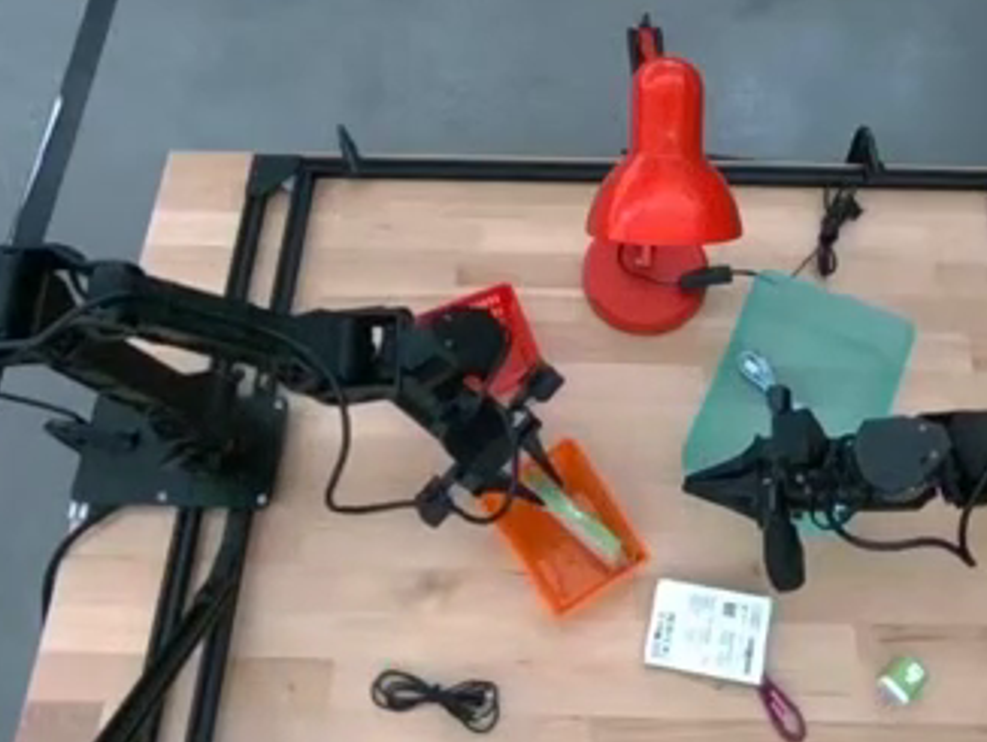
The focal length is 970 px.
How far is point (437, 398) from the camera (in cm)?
86.0
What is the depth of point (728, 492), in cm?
86.2
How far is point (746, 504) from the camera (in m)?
0.875
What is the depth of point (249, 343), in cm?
75.9
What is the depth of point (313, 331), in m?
0.799
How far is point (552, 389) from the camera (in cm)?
88.9
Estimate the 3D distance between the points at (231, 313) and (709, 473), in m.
0.429
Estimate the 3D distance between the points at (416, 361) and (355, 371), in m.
0.050
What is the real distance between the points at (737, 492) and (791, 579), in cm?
9.0
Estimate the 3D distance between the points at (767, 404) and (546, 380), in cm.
20.5
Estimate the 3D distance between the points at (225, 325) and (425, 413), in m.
0.191
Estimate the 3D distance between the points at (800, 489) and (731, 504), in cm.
9.7
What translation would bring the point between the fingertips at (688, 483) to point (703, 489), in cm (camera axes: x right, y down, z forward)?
1.3, 0.4, -1.3
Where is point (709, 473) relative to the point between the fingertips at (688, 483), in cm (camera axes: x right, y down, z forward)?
1.9, -1.0, -0.8
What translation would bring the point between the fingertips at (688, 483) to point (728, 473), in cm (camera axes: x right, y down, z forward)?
3.5, -1.0, -1.1
